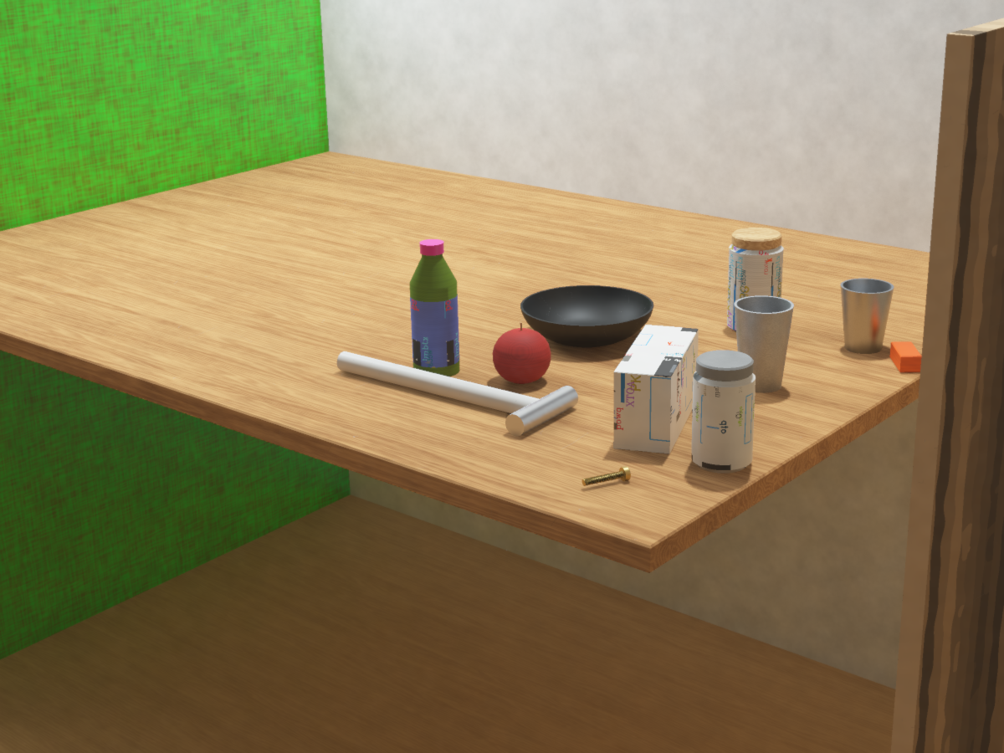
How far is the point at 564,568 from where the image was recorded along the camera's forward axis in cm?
315.0

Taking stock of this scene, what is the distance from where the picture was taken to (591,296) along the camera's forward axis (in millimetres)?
2139

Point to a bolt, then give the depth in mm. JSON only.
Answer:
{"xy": [608, 477], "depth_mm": 1621}

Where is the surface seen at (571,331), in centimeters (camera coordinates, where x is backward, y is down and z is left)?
(-198.3, -5.8, -9.0)

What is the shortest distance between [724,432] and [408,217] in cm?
120.8

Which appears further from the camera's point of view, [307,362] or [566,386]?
[307,362]

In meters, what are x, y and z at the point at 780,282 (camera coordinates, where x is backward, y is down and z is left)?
(-2.054, -0.126, -0.372)

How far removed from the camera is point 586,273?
7.753 ft

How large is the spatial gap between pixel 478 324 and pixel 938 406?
3.244ft

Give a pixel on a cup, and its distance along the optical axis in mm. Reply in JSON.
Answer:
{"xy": [865, 314], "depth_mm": 1966}

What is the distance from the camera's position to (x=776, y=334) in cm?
183.5

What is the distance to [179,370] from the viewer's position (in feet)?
6.53

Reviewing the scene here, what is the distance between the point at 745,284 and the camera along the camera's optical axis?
2042 mm

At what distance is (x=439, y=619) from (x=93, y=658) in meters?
0.65

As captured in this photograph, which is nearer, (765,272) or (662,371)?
(662,371)

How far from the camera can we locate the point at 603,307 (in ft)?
6.99

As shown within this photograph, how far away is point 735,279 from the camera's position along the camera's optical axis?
2.05 metres

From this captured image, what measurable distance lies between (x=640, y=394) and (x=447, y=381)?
28.3 cm

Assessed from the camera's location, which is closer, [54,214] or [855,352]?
[855,352]
